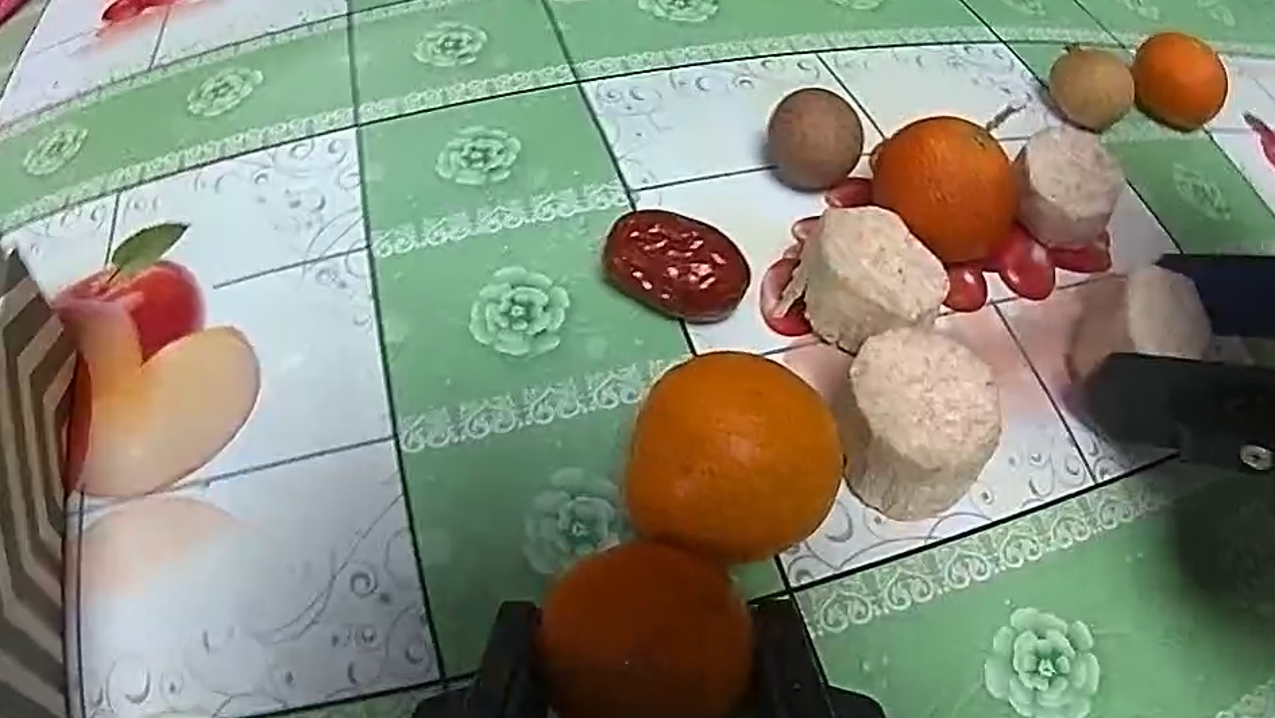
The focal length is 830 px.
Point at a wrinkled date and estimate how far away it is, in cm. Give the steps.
Pixel: (679, 262)
Endpoints: (609, 231), (743, 298)
Size in the image = sqrt((743 - 609)**2 + (298 - 231)**2) = 150 px
Actual size ~ 2.9 cm
Distance from the camera = focal length * actual size / size in the image = 830 * 2.9 / 150 = 16.0 cm
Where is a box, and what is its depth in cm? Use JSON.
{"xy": [10, 495], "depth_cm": 10.9}
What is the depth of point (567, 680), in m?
0.104
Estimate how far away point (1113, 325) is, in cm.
14.9
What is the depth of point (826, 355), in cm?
16.0
